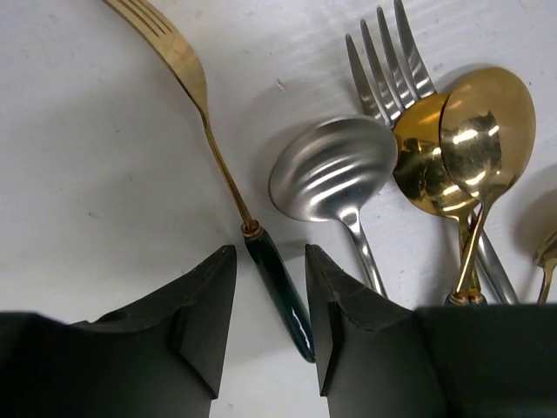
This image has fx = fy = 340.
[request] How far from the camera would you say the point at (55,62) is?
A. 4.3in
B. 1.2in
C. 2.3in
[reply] A
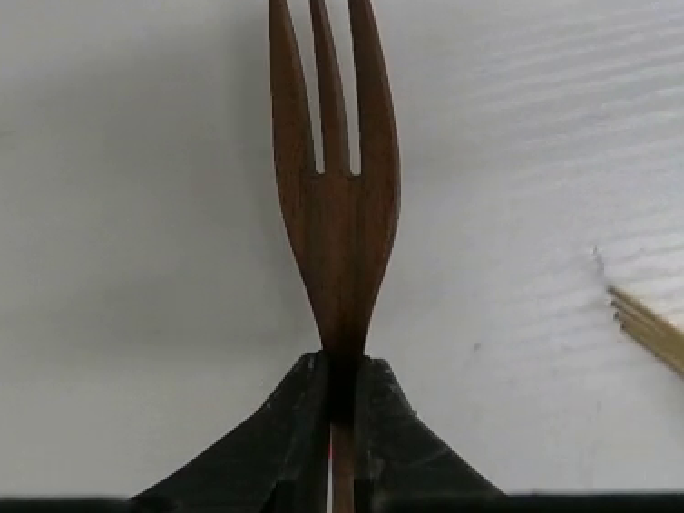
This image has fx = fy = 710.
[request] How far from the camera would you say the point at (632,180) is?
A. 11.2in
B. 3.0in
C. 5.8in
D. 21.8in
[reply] C
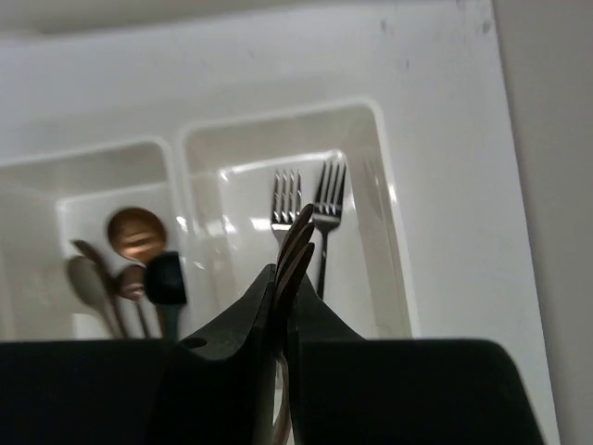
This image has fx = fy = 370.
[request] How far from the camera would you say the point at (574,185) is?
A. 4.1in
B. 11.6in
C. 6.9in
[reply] B
